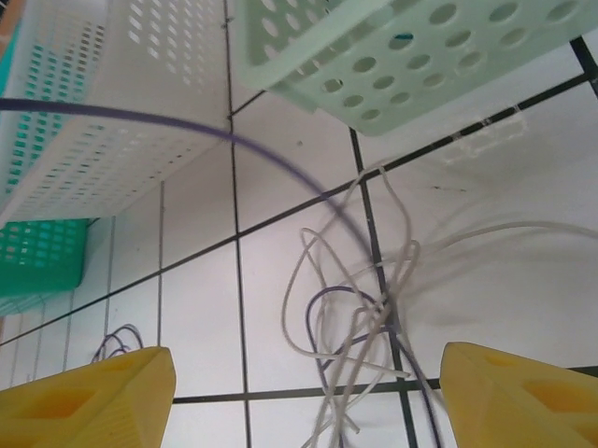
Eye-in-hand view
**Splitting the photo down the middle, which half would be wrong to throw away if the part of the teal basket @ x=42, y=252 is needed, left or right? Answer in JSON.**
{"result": "left"}

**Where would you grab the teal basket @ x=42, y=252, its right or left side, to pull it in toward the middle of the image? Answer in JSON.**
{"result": "right"}

